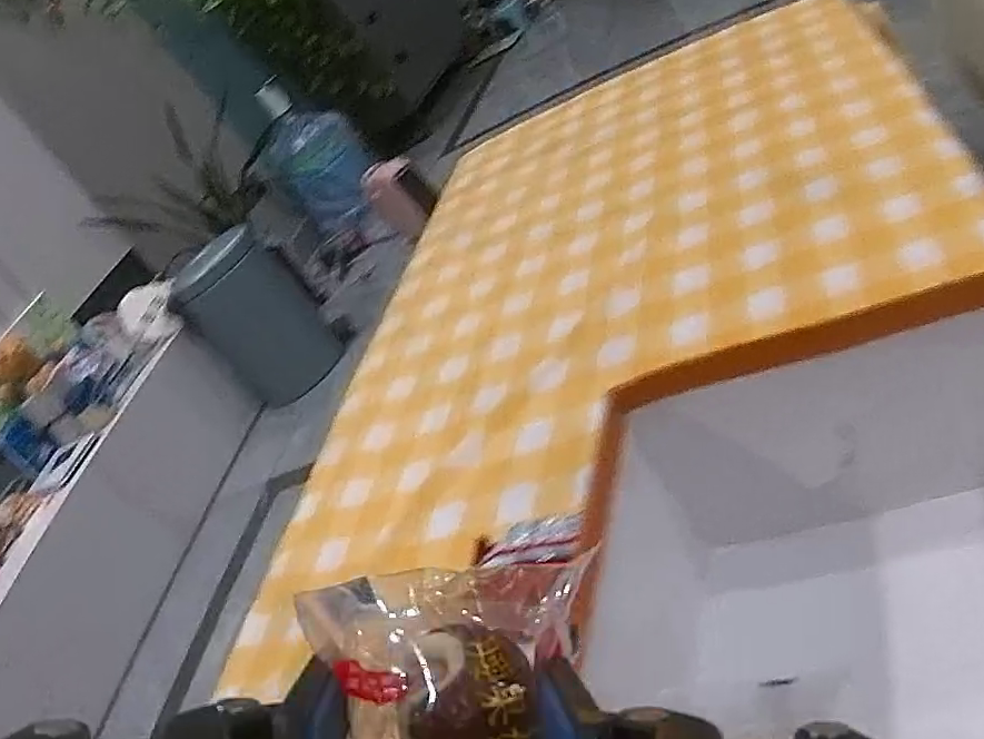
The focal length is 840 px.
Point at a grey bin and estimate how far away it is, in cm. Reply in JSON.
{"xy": [237, 292], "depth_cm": 186.4}
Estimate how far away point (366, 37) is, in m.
2.973
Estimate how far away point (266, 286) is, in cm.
189.6
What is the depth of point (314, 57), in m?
2.896
